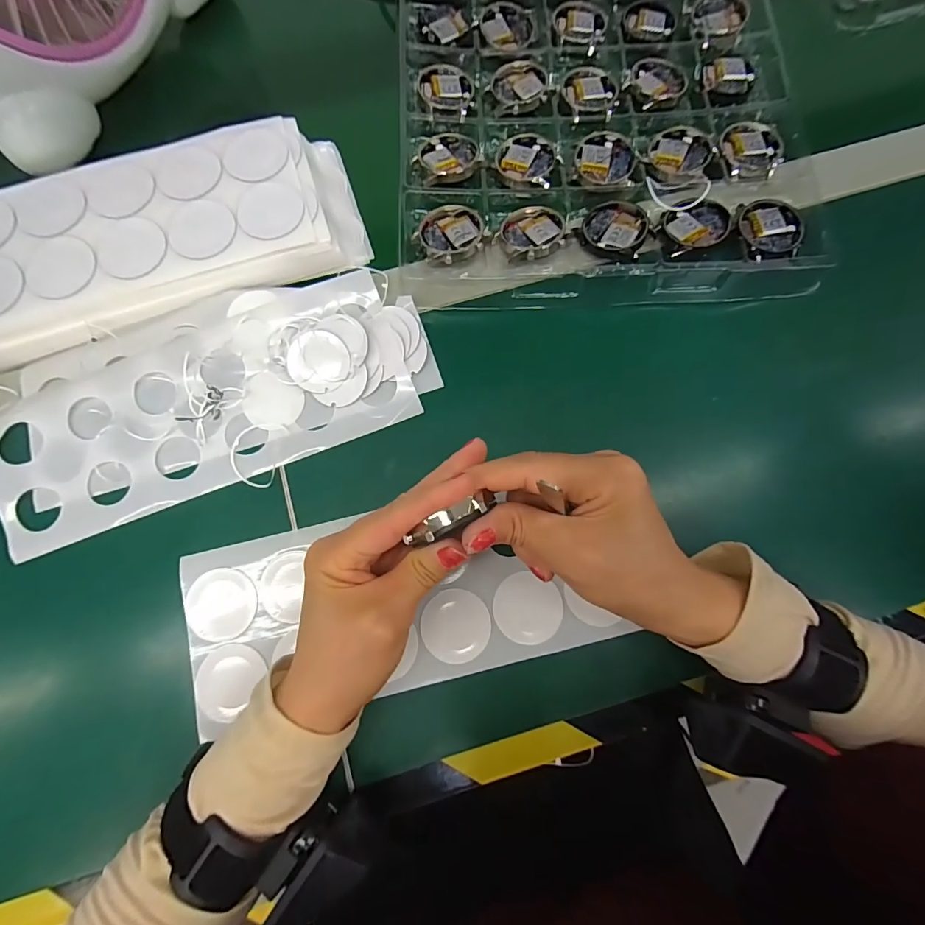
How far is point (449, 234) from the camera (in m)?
0.309
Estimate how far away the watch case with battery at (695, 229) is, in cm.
31.3
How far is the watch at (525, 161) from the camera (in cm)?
33.4
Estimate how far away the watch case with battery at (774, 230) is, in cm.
31.3
